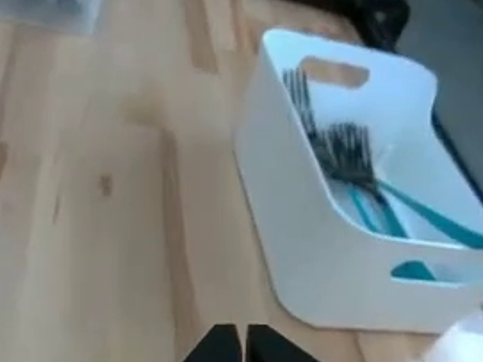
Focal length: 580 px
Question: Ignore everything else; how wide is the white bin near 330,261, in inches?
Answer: 7.8 inches

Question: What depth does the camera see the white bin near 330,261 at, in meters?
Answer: 0.287 meters

